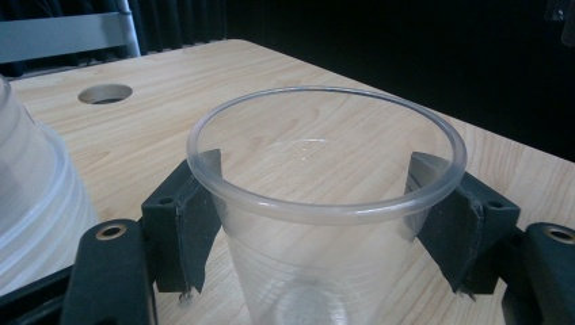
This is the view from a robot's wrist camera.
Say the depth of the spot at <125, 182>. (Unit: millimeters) 201 mm from the camera.
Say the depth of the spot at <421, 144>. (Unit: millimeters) 94 mm from the camera.
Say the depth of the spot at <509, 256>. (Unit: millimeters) 67 mm from the camera.
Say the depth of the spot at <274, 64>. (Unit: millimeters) 407 mm from the camera.
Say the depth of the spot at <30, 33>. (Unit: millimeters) 1208 mm from the camera.
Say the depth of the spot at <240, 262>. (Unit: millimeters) 83 mm from the camera.
